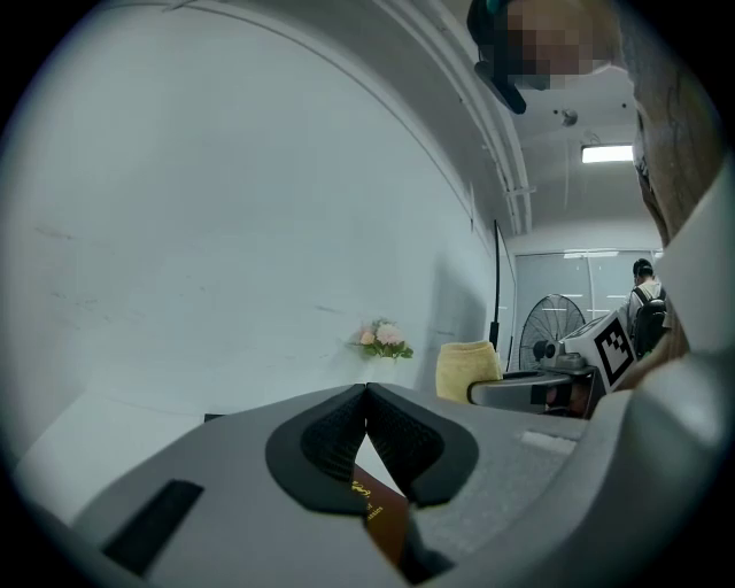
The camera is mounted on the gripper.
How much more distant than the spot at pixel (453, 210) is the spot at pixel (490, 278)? 83.9 cm
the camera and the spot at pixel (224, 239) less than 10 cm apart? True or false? false
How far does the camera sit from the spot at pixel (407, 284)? 73.3 cm
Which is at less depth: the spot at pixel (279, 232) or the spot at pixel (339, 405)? the spot at pixel (339, 405)
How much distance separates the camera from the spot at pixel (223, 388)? 29.6 cm
